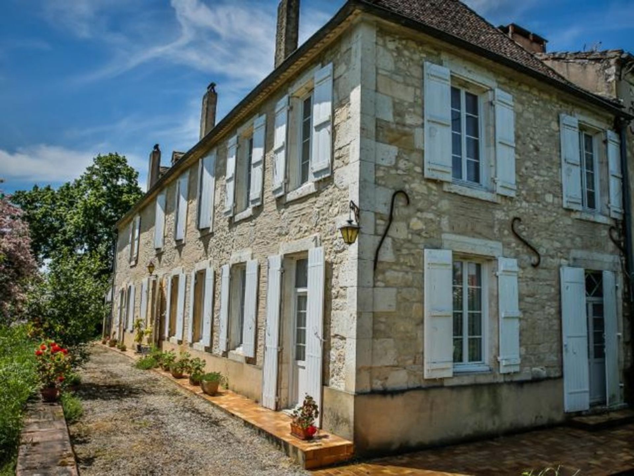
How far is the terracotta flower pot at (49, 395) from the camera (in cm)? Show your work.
Edge pixels: (41, 394), (59, 394)
True size ≈ 24.9 cm
Apparent size = 59 - 41 = 18 px
Focal length ≈ 490 px
Distance = focal length × true size / apparent size = 490 × 24.9 / 18 = 677.8 cm
